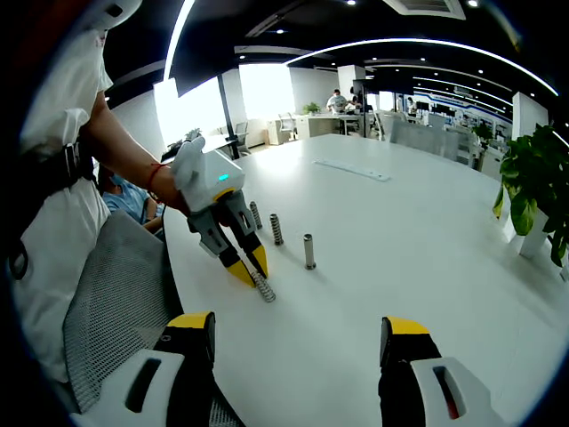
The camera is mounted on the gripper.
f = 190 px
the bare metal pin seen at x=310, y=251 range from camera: 26 cm
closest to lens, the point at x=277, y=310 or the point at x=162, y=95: the point at x=277, y=310
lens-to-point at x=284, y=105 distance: 448 cm
